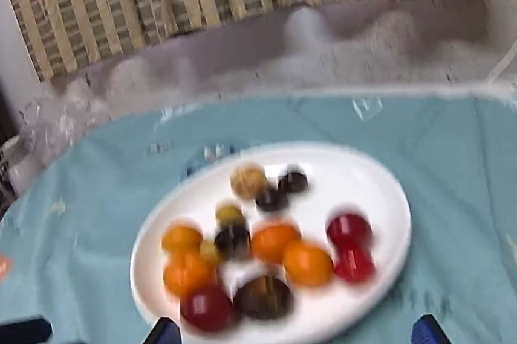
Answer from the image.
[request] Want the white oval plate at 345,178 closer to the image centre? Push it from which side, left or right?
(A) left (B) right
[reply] B
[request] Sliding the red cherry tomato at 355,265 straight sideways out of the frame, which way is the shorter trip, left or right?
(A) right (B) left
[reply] A
